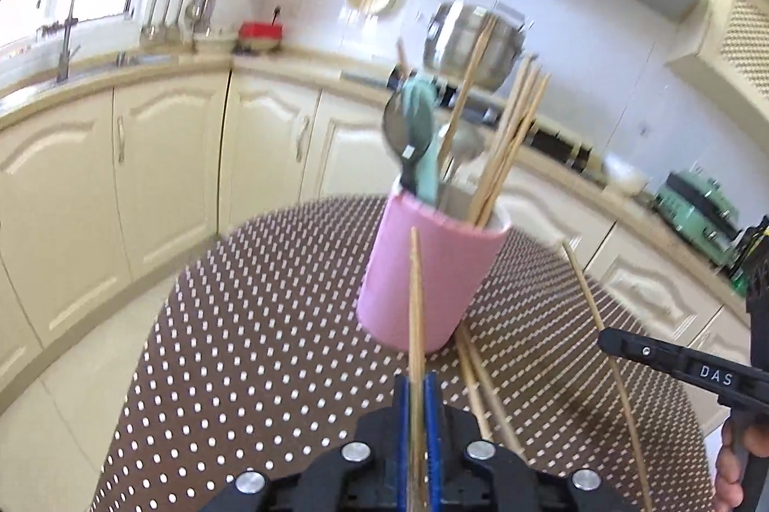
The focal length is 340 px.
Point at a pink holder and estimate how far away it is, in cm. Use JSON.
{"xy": [457, 252], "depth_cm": 18.1}
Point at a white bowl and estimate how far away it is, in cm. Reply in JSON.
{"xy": [623, 177], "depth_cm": 70.5}
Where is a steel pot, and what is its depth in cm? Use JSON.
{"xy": [457, 23], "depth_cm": 67.5}
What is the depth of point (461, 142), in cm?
22.4
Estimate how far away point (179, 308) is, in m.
0.194
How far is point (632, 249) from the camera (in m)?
0.640
